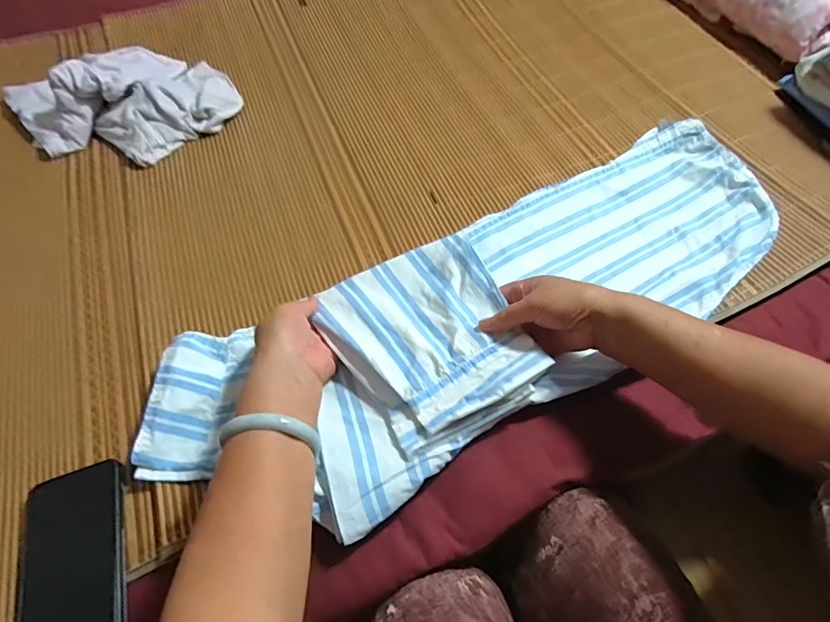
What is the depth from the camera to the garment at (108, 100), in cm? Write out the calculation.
Opposite edges: (23, 128), (236, 88)
Physical size parallel to the image plane ≈ 31.4 cm
Apparent size = √((236 - 23)² + (128 - 88)²) = 217 px
Focal length ≈ 450 px
Distance from the camera = focal length × physical size / apparent size = 450 × 31.4 / 217 = 65.1 cm
